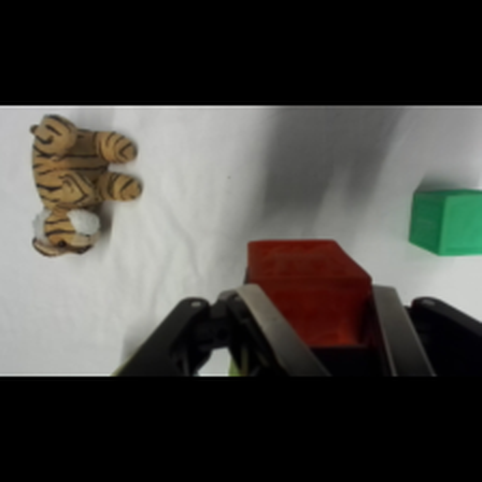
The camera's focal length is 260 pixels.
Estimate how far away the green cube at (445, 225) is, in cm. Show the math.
True size ≈ 5.7 cm
Edges: (445, 192), (445, 254)
Size in pixels = 254 − 192 = 62 px
Depth = focal length × true size / size in pixels = 260 × 5.7 / 62 = 23.9 cm
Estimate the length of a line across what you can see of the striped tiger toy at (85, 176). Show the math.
True size ≈ 12.1 cm
Edges: (85, 129), (87, 249)
Size in pixels = √((87 − 85)² + (249 − 129)²) = 120 px
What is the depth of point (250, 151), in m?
0.277
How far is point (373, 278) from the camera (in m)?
0.304
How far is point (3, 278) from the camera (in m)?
0.334
